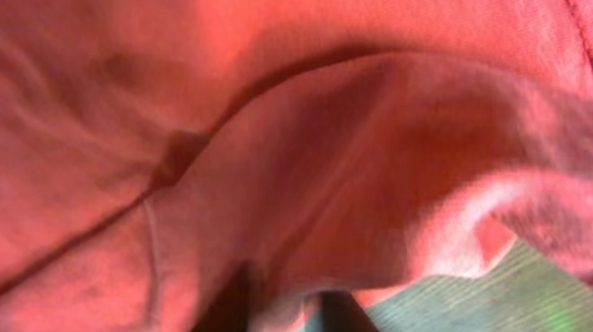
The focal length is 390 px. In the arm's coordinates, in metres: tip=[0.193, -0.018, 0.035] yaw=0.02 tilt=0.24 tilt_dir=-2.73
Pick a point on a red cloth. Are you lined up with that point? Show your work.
Red cloth: at (199, 102)
Where the gripper would land: (307, 191)
Error right in the picture ≈ -0.040 m
Error up in the picture ≈ 0.022 m
Picture right, in the arm's axes = (cos(yaw), sin(yaw)) = (cos(0.02), sin(0.02)) = (1.000, 0.020)
Picture up, in the arm's axes = (-sin(yaw), cos(yaw)) = (-0.020, 1.000)
Move = error right × picture right + error up × picture up = -0.040 × (1.000, 0.020) + 0.022 × (-0.020, 1.000) = (-0.040, 0.021) m
New position = tip + move = (0.193, -0.018) + (-0.040, 0.021) = (0.153, 0.003) m
Distance to move = √((-0.040)² + 0.021²) = 0.045 m
Lined up (within 0.02 m)? 0.045 ≥ 0.02, so no
